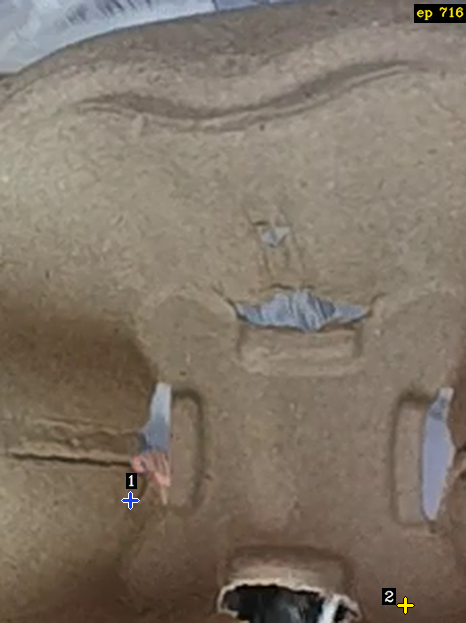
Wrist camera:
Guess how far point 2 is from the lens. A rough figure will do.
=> It's roughly 90mm from the lens.
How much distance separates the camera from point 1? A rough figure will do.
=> Estimated at 106mm.
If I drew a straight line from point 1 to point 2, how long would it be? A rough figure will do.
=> Best guess: 45mm.
